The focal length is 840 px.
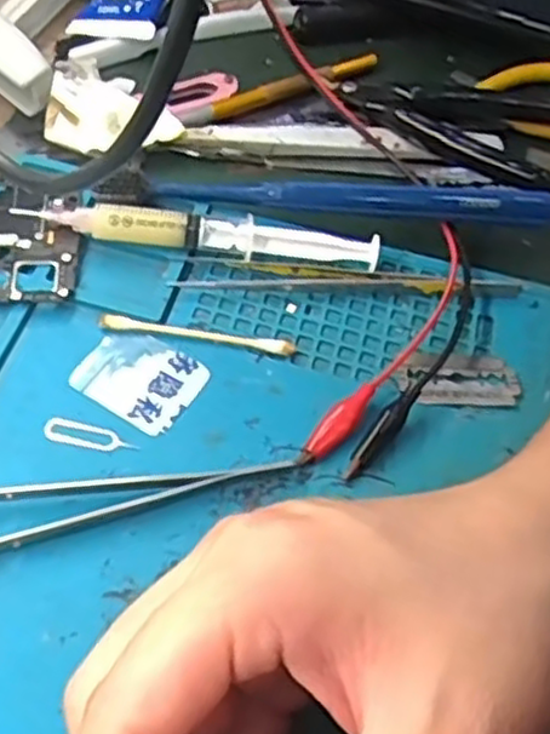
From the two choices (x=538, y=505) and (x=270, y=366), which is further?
(x=270, y=366)

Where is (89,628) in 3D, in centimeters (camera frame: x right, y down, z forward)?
(-5.4, 7.6, 24.5)

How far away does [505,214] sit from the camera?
0.339 meters

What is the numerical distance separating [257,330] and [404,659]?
16.4 centimetres

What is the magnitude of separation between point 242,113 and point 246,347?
0.140m

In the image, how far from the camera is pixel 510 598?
7.08 inches

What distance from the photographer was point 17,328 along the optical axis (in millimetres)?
297

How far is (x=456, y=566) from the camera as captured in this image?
0.183 m

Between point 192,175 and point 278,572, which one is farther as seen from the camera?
point 192,175

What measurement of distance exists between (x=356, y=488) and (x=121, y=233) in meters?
0.130

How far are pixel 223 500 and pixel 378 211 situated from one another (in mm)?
139

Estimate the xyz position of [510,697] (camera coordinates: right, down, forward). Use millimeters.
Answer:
(44, 63, 171)

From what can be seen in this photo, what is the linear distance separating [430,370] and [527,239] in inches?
3.39

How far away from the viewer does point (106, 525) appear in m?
0.263

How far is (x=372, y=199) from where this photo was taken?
0.341m

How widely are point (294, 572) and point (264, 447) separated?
0.369ft

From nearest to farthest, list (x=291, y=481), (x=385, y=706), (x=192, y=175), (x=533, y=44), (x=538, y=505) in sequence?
(x=385, y=706) < (x=538, y=505) < (x=291, y=481) < (x=192, y=175) < (x=533, y=44)

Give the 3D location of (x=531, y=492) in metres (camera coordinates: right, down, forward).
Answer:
(0.058, 0.028, 0.203)

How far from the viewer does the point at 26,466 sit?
0.271m

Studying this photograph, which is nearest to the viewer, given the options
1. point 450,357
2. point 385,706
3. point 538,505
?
point 385,706

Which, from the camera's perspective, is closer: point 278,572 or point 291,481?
point 278,572

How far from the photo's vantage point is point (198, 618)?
0.173m

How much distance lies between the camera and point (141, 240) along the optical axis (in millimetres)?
321
